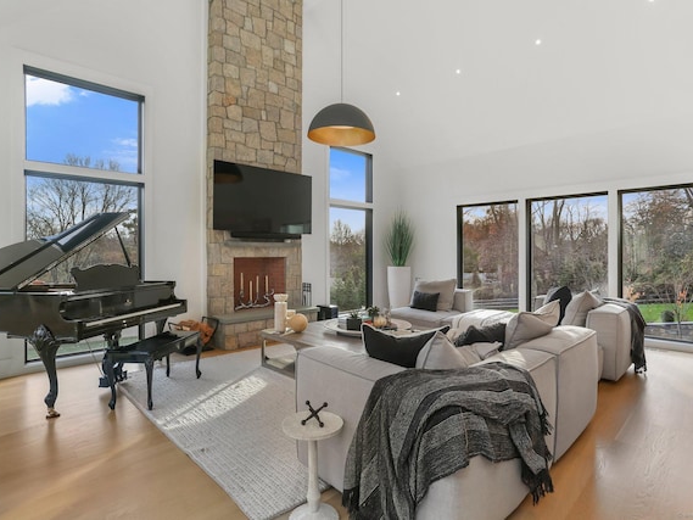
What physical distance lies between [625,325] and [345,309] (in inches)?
179

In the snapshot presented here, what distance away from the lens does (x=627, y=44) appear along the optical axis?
15.2 ft

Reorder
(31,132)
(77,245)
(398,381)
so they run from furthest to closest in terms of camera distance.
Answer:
1. (31,132)
2. (77,245)
3. (398,381)

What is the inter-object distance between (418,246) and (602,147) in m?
3.41

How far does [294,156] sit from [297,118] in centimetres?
60

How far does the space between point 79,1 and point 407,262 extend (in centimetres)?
614

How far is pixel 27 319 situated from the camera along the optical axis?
124 inches

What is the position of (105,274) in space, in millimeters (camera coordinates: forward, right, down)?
(3818, -2218, 134)

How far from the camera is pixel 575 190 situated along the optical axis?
234 inches

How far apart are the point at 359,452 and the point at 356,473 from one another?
0.11 metres

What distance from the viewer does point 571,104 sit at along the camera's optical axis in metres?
5.49

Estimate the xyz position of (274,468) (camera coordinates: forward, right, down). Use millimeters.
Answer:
(2434, -423, 1228)

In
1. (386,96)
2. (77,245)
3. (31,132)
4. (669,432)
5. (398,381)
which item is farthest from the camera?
(386,96)

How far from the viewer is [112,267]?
3899mm

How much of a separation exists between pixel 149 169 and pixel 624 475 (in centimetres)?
548

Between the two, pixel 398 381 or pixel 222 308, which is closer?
pixel 398 381

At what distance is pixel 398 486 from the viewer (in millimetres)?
1605

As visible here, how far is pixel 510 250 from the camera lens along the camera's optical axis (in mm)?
6854

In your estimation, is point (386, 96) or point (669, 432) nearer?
point (669, 432)

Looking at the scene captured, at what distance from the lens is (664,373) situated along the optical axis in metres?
4.23

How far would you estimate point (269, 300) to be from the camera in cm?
638

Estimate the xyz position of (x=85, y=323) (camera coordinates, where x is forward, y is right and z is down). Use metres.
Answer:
(3.14, -1.97, 0.48)

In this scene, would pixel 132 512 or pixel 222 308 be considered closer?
pixel 132 512
